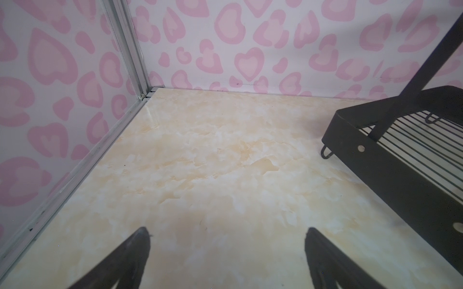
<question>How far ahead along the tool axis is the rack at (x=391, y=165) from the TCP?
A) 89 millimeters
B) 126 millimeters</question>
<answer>A) 89 millimeters</answer>
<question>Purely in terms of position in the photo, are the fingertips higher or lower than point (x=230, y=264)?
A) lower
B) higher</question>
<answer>B) higher</answer>
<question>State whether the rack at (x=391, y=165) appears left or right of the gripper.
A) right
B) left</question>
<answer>A) right</answer>
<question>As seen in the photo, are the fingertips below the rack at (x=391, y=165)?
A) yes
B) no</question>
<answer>A) yes</answer>
